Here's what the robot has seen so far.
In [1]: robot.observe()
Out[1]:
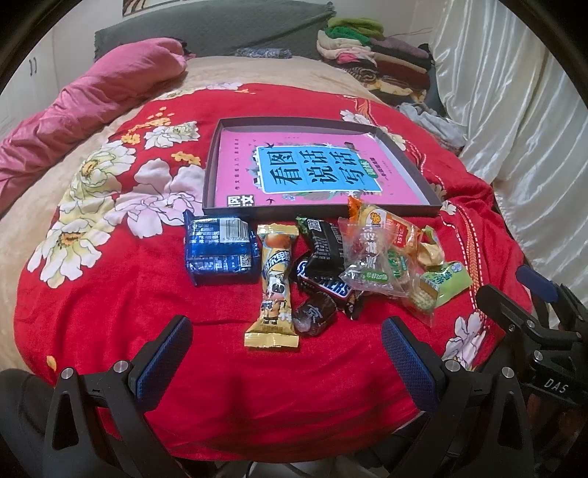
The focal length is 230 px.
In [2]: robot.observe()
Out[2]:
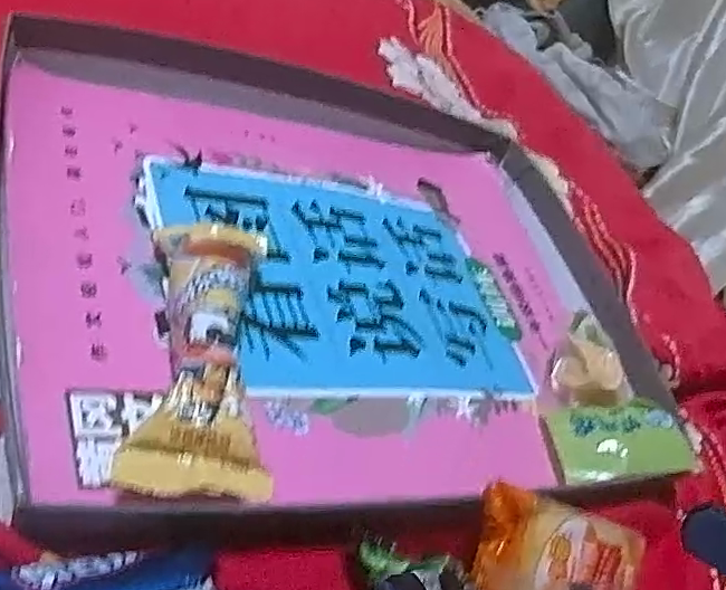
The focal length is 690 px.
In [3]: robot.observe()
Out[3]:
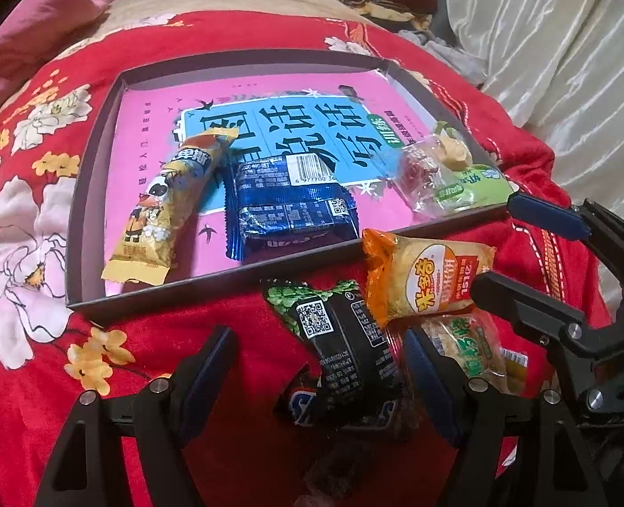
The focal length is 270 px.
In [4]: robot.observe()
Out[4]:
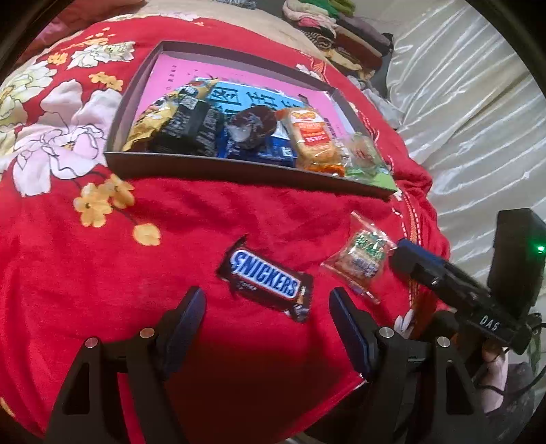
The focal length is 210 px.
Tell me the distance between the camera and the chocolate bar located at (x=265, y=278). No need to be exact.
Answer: approx. 13 centimetres
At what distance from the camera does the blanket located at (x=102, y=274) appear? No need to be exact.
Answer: approx. 9 centimetres
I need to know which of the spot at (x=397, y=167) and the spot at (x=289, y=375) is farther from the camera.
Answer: the spot at (x=397, y=167)
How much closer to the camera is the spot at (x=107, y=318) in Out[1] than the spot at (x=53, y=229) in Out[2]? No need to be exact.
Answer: 6 centimetres
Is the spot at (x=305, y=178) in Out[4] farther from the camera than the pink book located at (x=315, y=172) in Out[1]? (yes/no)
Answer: no
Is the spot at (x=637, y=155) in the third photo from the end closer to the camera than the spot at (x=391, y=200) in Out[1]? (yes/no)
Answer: no
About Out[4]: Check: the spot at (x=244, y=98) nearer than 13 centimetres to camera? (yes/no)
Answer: no
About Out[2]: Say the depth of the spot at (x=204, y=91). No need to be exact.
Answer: approx. 32 centimetres
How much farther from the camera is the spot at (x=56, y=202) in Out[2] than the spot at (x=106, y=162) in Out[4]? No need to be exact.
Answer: 13 centimetres
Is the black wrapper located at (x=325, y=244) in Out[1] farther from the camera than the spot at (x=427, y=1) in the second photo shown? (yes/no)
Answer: no
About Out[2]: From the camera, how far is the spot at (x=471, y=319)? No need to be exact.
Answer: approx. 32 centimetres
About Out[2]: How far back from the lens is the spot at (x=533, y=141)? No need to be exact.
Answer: approx. 54 centimetres
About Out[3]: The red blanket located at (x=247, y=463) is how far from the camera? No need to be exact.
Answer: approx. 9 centimetres
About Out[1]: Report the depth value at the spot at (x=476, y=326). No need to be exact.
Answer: approx. 20 centimetres
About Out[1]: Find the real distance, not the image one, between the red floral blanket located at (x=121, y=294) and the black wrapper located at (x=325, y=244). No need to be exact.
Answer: approx. 20 centimetres
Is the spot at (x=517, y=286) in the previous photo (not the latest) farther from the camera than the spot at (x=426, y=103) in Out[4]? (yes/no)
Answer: no
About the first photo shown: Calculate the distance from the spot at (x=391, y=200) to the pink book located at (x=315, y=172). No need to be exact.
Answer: approx. 11 centimetres
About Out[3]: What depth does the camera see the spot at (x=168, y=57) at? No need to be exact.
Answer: approx. 24 centimetres
